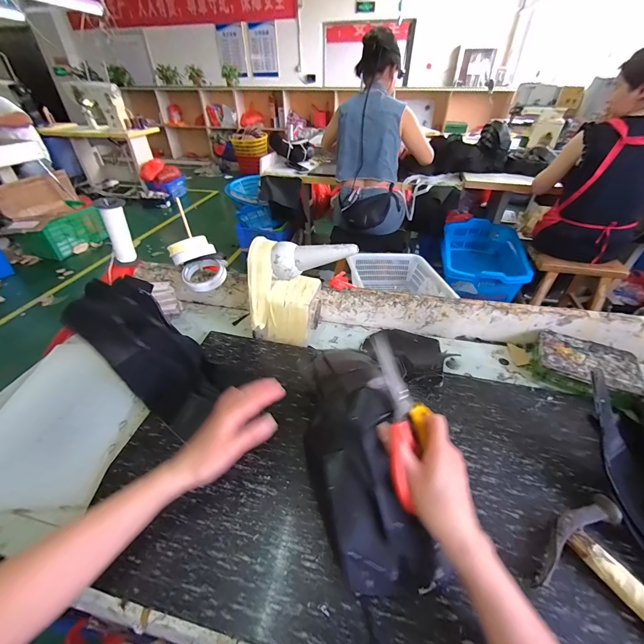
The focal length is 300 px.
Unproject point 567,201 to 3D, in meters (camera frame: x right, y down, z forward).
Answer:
(1.123, -0.550, 1.357)

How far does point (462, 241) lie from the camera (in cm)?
192.7

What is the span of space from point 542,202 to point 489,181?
43.0 centimetres

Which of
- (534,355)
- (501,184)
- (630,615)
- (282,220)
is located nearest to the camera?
(630,615)

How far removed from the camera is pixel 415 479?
304mm

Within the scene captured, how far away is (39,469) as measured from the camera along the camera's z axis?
0.45m

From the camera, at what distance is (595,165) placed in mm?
1248

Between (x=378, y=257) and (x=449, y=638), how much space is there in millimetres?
1209

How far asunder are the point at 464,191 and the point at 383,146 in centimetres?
63.4

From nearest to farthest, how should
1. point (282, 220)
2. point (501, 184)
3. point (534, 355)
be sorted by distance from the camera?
point (534, 355), point (501, 184), point (282, 220)

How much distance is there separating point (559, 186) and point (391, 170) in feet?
2.73

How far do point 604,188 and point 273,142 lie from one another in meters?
1.76

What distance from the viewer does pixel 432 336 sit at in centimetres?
66.0

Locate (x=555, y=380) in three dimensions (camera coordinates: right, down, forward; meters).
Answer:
(0.426, 0.107, 0.541)

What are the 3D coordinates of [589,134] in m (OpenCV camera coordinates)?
(1.100, -0.774, 1.222)

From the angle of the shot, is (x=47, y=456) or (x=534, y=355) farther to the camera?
(x=534, y=355)

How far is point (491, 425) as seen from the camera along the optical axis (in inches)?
18.44

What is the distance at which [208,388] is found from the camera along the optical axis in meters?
0.51

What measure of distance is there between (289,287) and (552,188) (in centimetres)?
161.2

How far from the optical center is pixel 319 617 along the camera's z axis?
0.31 metres

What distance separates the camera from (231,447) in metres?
0.35

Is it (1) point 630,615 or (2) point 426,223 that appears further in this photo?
(2) point 426,223

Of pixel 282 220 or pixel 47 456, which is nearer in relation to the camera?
pixel 47 456
